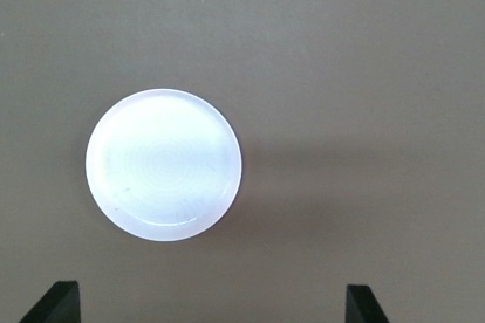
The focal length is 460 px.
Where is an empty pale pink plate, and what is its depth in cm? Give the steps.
Position in the image: (164, 163)
Endpoints: (86, 165), (241, 165)
Apparent size = 241 − 86 = 155 px
True size ≈ 18.7 cm
Distance = focal length × true size / apparent size = 460 × 18.7 / 155 = 55.5 cm
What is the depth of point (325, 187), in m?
0.568
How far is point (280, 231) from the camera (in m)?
0.572
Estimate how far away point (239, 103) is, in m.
0.554
